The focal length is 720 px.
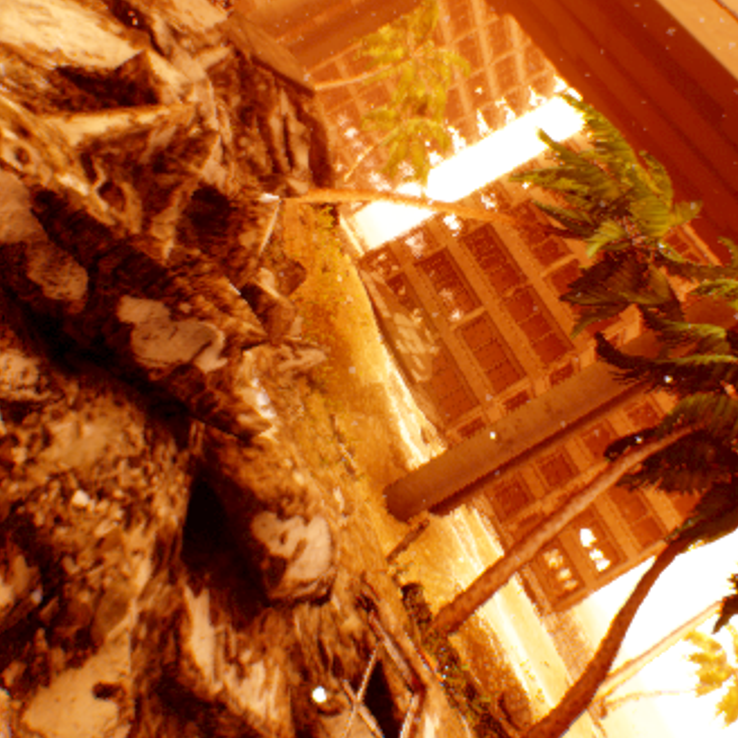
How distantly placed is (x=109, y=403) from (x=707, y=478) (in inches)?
666

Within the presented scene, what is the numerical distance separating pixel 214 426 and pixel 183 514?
0.60 meters

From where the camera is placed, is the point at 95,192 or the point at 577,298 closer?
the point at 95,192

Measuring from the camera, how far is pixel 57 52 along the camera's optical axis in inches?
242

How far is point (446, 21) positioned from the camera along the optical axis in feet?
177

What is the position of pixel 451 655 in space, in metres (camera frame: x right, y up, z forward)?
(1.97, -6.33, 17.41)

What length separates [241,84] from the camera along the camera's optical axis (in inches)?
590

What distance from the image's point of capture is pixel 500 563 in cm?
1384

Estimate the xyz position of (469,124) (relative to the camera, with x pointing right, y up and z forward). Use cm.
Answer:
(984, 2393, 6674)

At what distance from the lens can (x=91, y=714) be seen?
412 centimetres

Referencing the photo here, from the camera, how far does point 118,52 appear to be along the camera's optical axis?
676 cm

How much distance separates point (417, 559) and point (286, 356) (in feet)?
55.5

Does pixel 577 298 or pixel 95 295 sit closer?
pixel 95 295

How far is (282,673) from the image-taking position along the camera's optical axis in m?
6.03

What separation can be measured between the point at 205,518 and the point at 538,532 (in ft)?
31.8

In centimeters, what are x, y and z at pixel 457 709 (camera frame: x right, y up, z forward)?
(139, -492, 1148)

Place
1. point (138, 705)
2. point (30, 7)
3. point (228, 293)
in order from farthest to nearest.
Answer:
point (30, 7), point (228, 293), point (138, 705)

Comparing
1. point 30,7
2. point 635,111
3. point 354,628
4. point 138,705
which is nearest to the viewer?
point 138,705

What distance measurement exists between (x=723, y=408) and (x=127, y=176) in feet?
42.3

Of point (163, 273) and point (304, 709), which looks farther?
point (304, 709)

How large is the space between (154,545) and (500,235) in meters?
39.6

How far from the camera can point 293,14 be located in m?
34.3

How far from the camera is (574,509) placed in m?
14.3
